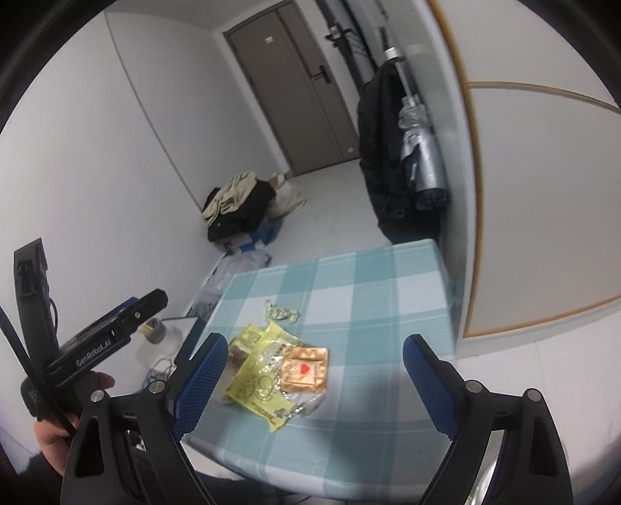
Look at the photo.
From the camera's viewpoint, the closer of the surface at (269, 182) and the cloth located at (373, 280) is the cloth located at (373, 280).
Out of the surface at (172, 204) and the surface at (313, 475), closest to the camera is the surface at (313, 475).
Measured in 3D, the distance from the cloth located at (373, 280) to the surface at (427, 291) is 9.0 centimeters.
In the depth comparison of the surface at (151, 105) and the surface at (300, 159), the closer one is the surface at (151, 105).
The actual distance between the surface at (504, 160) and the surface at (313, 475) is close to 45.3 centimeters.
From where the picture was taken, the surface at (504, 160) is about 22.6 centimeters away.
